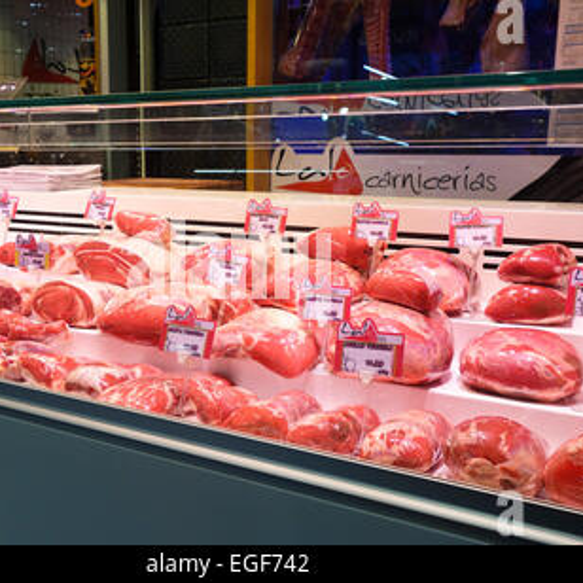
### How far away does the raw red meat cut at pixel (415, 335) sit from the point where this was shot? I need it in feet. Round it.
5 feet

